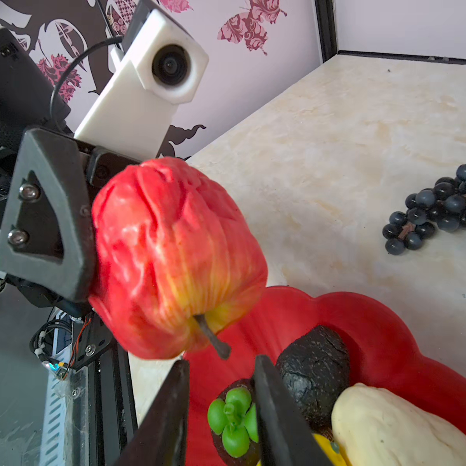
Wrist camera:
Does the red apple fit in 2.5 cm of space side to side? no
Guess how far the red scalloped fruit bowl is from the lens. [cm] 21.5 cm
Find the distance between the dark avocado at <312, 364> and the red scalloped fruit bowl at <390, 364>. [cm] 6.4 cm
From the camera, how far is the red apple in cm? 7.3 cm
